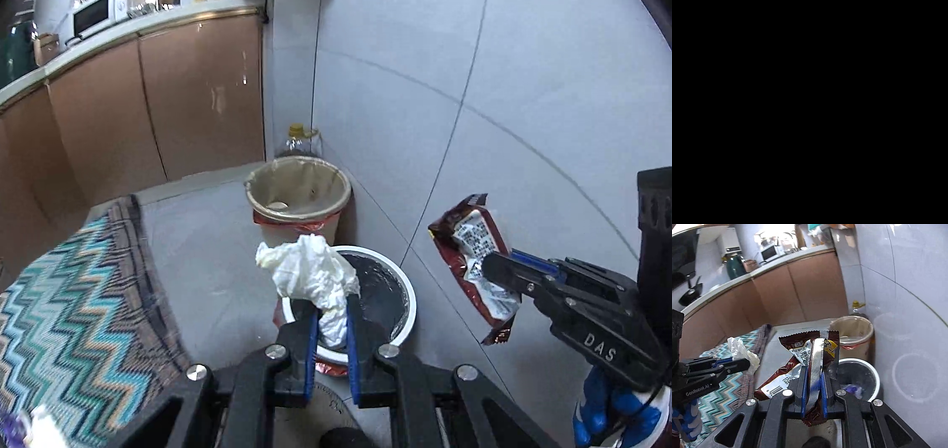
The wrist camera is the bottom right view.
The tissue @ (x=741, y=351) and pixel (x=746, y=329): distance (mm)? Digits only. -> 1023
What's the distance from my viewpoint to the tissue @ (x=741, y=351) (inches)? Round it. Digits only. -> 6
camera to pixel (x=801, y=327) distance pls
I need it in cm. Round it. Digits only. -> 135
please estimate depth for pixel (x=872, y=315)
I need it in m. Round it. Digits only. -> 0.61
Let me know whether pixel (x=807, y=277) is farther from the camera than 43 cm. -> Yes
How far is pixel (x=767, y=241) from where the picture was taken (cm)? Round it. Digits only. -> 127
